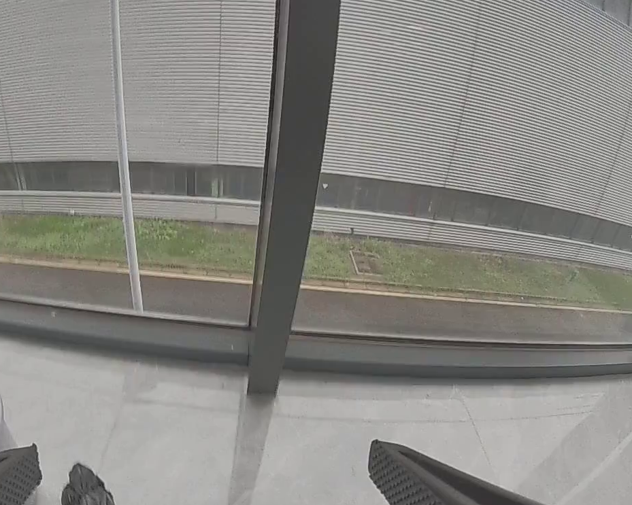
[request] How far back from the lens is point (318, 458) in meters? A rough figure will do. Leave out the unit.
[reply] 0.63
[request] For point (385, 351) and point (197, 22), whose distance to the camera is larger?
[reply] point (385, 351)
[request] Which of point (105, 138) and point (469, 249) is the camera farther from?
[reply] point (469, 249)
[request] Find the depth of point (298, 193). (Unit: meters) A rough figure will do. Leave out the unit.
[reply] 0.52
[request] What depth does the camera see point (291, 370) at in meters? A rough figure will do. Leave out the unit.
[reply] 0.80
